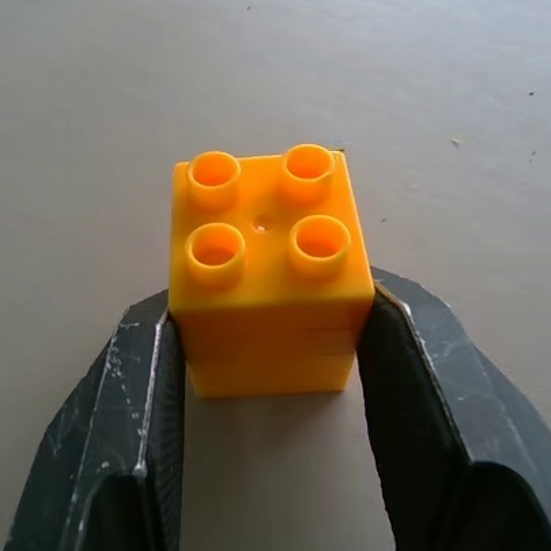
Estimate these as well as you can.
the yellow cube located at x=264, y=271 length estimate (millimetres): 44
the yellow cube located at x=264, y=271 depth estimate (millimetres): 85
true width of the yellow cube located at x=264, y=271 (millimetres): 31
